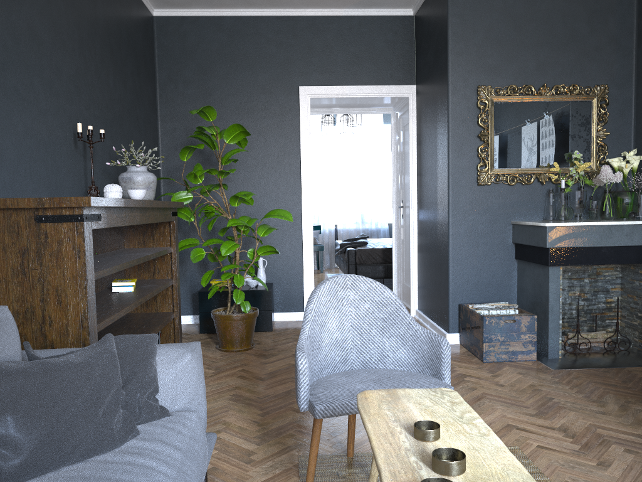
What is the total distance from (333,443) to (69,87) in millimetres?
2449

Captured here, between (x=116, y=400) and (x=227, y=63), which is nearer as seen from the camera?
(x=116, y=400)

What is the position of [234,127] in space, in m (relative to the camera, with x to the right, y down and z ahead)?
(-0.65, -0.93, 4.19)

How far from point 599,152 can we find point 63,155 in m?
3.87

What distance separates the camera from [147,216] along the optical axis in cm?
320

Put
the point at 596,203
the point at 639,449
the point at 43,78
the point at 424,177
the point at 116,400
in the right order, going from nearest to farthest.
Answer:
1. the point at 116,400
2. the point at 639,449
3. the point at 43,78
4. the point at 596,203
5. the point at 424,177

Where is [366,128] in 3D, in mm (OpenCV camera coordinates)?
(814, -2174, 9952)

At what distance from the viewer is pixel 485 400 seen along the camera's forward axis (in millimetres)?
3149

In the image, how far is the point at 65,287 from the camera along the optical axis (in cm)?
224

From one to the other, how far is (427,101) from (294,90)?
4.25 ft

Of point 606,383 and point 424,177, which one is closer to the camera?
point 606,383

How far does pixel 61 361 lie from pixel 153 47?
435 centimetres

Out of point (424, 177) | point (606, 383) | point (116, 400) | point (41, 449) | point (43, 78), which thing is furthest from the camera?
point (424, 177)

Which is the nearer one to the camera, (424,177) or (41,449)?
(41,449)

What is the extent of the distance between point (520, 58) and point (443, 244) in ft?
5.14

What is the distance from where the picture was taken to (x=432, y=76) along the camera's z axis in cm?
480

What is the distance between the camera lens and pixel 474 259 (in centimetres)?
444

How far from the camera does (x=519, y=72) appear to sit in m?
4.35

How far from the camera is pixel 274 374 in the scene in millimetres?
3731

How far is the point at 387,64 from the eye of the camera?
5408mm

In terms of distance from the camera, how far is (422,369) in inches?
92.1

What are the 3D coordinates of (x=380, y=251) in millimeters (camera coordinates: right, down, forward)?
(789, 19, 7403)

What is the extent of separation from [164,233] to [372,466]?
112 inches
